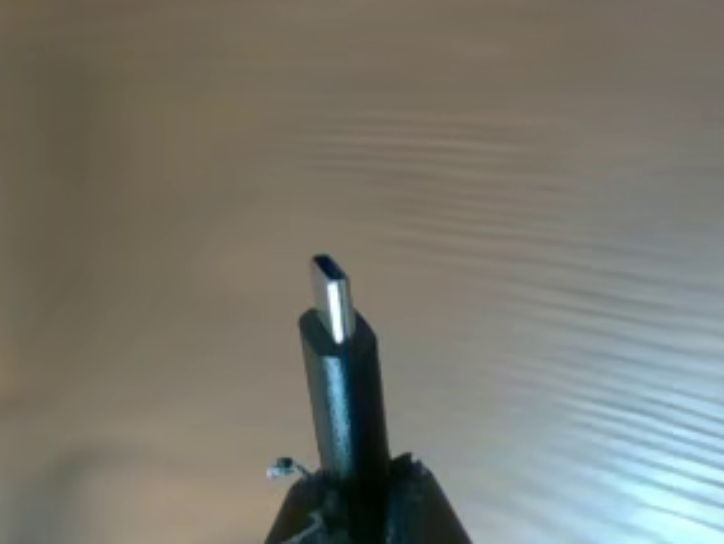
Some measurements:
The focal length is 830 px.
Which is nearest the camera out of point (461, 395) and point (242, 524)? point (461, 395)
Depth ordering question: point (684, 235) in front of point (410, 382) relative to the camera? yes
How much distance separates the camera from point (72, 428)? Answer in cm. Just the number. 36.5
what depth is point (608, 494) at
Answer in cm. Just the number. 20.7
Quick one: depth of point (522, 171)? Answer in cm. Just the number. 21.2
